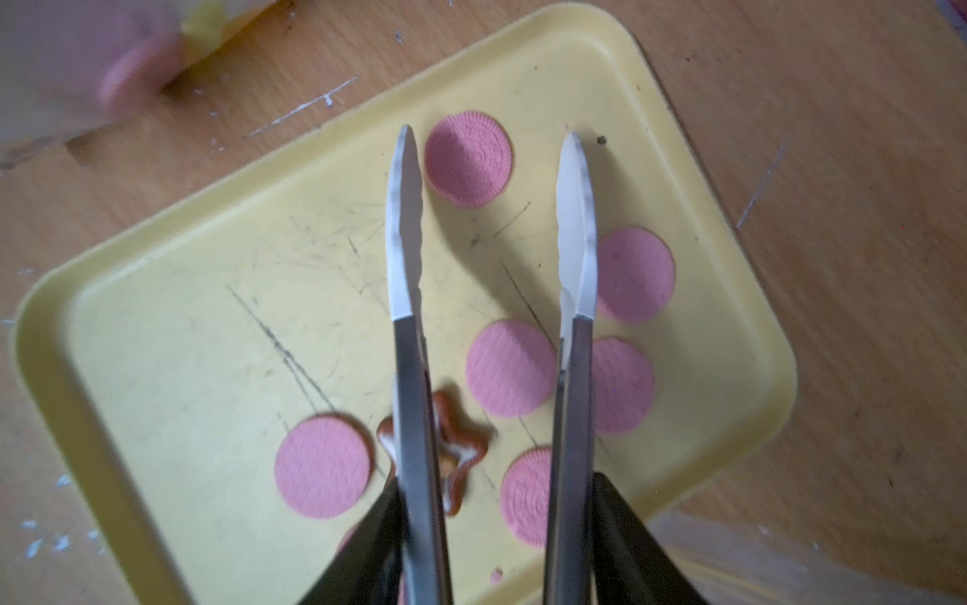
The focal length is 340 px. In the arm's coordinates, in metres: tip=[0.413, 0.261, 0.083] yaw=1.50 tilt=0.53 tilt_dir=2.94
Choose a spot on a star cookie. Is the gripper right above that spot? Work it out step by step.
Star cookie: at (459, 449)
Going straight down, the gripper lands at: (480, 422)
Gap right in the image ≈ -0.009 m
Gap up in the image ≈ -0.009 m
Image right, in the arm's axes = (cos(yaw), sin(yaw)) = (cos(1.50), sin(1.50)) = (0.071, 0.997)
Image up, in the arm's axes = (-sin(yaw), cos(yaw)) = (-0.997, 0.071)
Move = gap right × image right + gap up × image up = -0.009 × (0.071, 0.997) + (-0.009) × (-0.997, 0.071) = (0.008, -0.010) m
Goal = tip + move = (0.413, 0.261) + (0.008, -0.010) = (0.421, 0.251) m
Length of the move = √(0.008² + (-0.010)²) = 0.013 m
Lined up (within 0.02 m)? 0.013 < 0.02, so yes
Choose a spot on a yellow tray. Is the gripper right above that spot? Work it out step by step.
Yellow tray: at (157, 313)
Going straight down, the gripper lands at: (480, 422)
Gap right in the image ≈ -0.151 m
Gap up in the image ≈ 0.045 m
Image right, in the arm's axes = (cos(yaw), sin(yaw)) = (cos(1.50), sin(1.50)) = (0.071, 0.997)
Image up, in the arm's axes = (-sin(yaw), cos(yaw)) = (-0.997, 0.071)
Move = gap right × image right + gap up × image up = -0.151 × (0.071, 0.997) + 0.045 × (-0.997, 0.071) = (-0.056, -0.147) m
Goal = tip + move = (0.413, 0.261) + (-0.056, -0.147) = (0.357, 0.114) m
Length of the move = √((-0.056)² + (-0.147)²) = 0.157 m
Lined up (within 0.02 m)? 0.157 ≥ 0.02, so no
